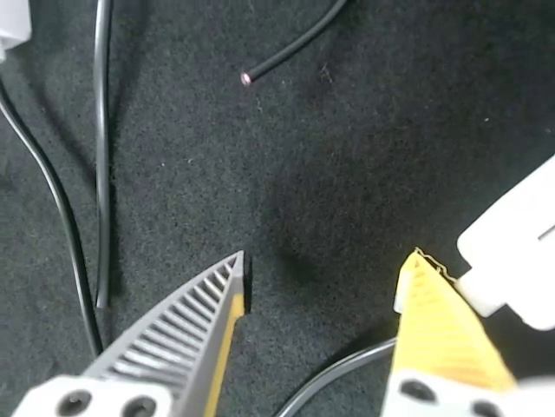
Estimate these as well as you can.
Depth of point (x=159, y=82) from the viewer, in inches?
5.9 in or so.
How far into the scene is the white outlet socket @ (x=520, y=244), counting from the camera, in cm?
That's 10.1 cm.
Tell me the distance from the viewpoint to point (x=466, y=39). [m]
Its depth is about 0.118 m.
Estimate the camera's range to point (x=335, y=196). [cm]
I'd estimate 13.3 cm.
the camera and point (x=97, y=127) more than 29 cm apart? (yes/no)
no
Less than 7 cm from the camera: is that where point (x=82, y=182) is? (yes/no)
no
